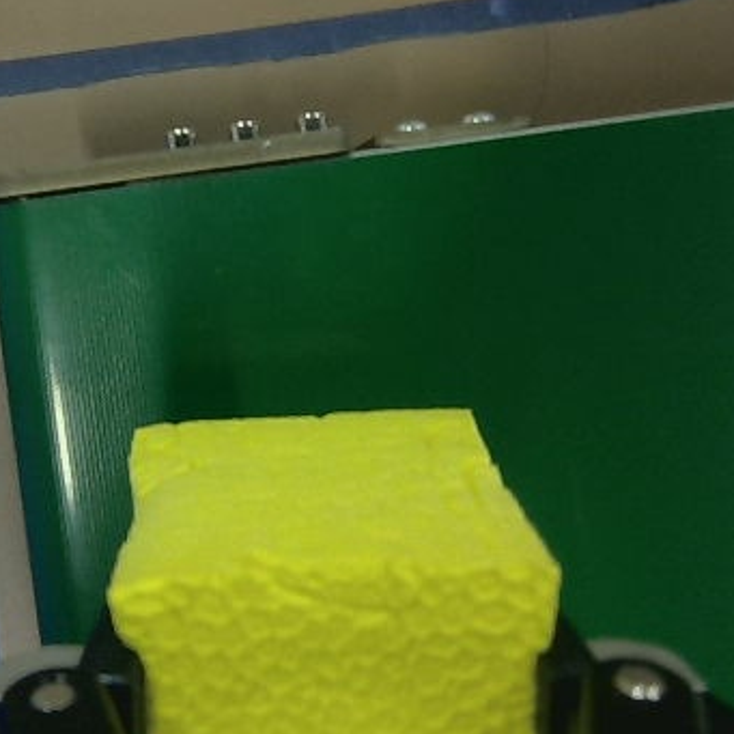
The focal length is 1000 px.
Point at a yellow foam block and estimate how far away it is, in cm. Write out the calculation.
Position in the image: (334, 584)
Endpoints: (113, 580), (558, 580)
Apparent size = 558 - 113 = 445 px
Physical size ≈ 5.4 cm
Distance from the camera = focal length * physical size / apparent size = 1000 * 5.4 / 445 = 12.1 cm
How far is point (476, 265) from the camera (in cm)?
21.1
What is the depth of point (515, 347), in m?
0.211
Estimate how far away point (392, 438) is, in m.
0.156
